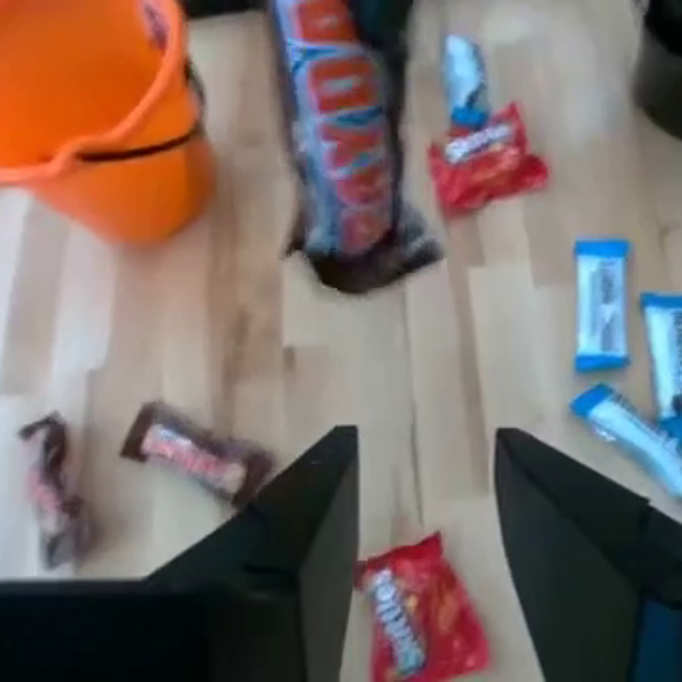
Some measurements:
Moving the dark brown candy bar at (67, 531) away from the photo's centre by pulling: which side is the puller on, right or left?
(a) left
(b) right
(a) left
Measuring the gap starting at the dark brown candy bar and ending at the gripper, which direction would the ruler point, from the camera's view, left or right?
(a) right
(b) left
(a) right
